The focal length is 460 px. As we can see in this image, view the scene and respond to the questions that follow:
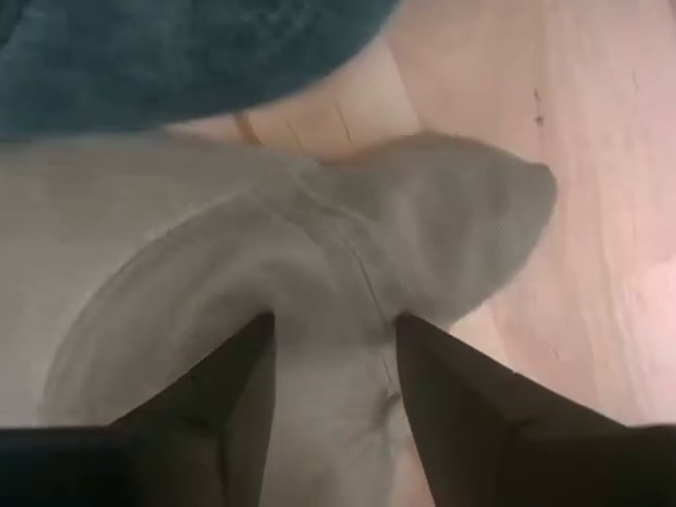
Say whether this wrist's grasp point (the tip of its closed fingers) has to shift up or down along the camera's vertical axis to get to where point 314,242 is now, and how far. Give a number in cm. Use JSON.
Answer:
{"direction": "up", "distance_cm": 2.2}

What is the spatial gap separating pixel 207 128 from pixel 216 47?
2.2cm

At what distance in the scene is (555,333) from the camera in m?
0.170

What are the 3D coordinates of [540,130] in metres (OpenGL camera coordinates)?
(0.060, 0.037, -0.142)

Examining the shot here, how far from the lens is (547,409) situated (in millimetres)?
66

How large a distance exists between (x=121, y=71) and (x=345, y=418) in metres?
0.116

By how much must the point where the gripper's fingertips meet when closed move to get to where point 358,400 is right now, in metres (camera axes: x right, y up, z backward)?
(0.005, -0.026, -0.032)

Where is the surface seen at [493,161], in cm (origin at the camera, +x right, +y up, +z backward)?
(4.4, 2.6, -13.4)

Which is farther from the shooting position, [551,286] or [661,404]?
[661,404]

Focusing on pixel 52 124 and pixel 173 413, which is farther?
pixel 52 124

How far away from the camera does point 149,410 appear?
0.197 ft

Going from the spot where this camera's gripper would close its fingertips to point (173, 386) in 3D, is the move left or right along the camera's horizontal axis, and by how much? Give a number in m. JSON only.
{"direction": "left", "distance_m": 0.026}

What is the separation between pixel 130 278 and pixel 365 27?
0.304ft

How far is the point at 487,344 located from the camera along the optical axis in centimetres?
16.8

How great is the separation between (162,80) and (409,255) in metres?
0.080

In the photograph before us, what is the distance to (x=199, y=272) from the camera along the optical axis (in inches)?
4.80

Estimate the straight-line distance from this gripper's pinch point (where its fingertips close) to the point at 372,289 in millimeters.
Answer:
24

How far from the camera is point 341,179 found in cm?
12.4

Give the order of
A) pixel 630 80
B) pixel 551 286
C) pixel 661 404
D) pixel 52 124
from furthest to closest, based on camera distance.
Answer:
pixel 661 404
pixel 551 286
pixel 630 80
pixel 52 124

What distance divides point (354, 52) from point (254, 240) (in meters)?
0.059

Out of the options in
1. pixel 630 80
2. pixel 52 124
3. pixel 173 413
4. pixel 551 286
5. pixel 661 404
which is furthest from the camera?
pixel 661 404

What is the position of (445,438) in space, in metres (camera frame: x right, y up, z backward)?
(0.019, -0.032, -0.081)

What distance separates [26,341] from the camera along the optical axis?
0.118 m

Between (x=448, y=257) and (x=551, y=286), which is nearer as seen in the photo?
(x=448, y=257)

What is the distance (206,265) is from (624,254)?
0.457 feet

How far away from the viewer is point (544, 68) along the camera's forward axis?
0.135 metres

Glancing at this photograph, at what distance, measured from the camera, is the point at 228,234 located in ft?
0.396
